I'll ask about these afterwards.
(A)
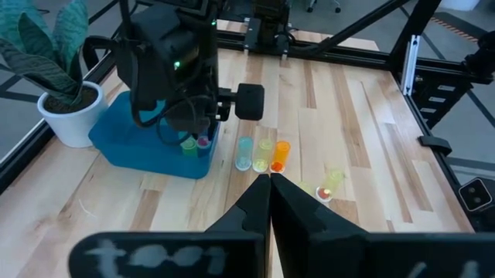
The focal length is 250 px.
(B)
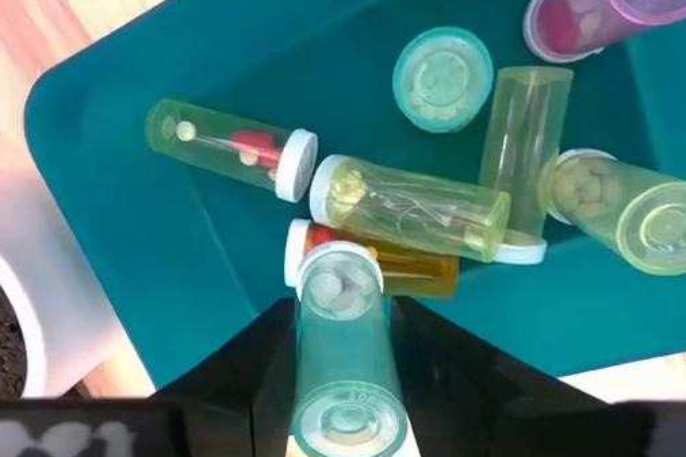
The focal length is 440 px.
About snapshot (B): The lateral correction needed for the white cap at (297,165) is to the left.
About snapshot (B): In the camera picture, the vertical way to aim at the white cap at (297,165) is up.
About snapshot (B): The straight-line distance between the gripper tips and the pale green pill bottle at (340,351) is 0.9in.
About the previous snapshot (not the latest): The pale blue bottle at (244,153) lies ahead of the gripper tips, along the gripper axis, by 10.8in.
